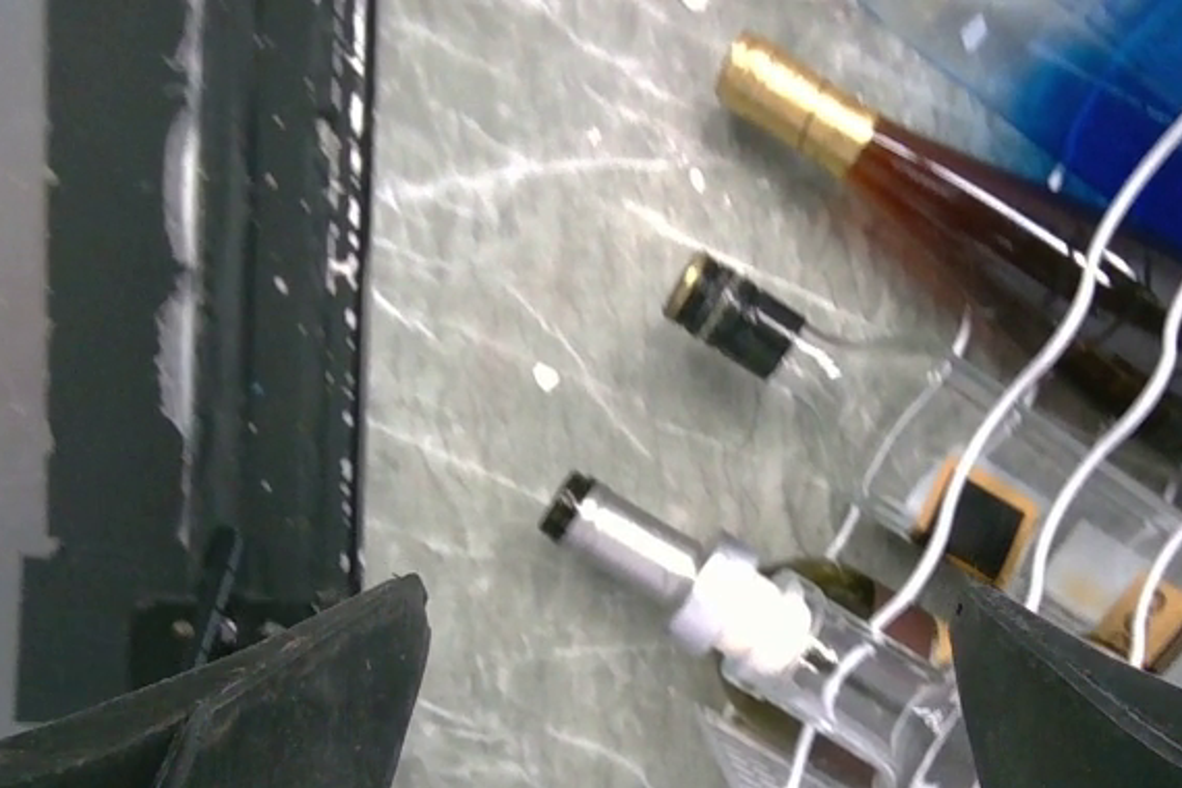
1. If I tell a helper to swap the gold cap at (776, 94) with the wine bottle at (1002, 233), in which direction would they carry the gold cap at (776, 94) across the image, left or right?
Right.
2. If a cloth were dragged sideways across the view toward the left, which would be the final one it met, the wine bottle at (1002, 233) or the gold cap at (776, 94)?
The gold cap.
